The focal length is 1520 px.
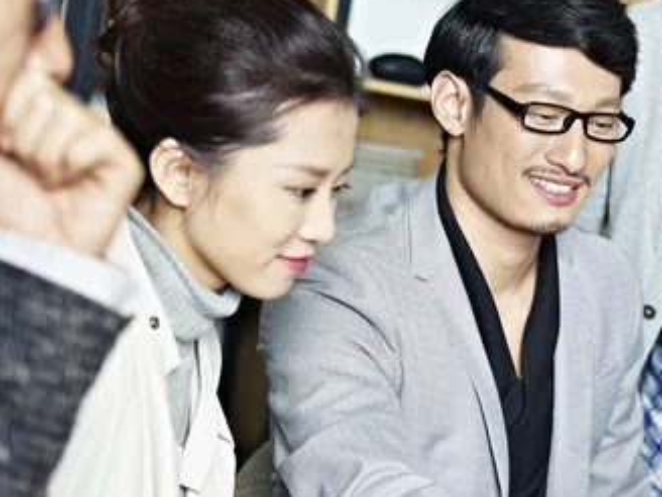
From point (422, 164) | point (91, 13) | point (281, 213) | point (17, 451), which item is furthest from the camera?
point (422, 164)

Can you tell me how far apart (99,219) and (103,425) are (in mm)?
469

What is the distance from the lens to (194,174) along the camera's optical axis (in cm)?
183

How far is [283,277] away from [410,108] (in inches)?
100

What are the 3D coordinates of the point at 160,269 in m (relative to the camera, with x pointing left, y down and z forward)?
(0.20, 0.02, 1.80)

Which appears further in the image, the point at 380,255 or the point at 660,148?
the point at 660,148

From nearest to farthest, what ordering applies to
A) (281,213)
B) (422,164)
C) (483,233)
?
1. (281,213)
2. (483,233)
3. (422,164)

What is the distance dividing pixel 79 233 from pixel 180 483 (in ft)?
2.27

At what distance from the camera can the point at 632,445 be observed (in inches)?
86.4

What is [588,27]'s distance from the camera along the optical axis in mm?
2076

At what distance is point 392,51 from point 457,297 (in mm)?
2403

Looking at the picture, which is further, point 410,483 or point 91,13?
point 91,13

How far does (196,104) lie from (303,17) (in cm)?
17

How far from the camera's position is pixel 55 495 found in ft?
4.90

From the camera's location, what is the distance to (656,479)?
7.99ft

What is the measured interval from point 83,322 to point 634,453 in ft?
4.42

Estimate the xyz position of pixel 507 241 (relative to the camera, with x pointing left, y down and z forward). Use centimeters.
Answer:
(-25, -1, 213)

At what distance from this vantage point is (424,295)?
200cm

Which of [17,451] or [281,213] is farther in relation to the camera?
[281,213]

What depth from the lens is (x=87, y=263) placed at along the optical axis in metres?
1.03

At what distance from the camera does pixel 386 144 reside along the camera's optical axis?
420 cm

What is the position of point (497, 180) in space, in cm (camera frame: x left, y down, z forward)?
(-23, -9, 211)

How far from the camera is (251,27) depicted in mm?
1794
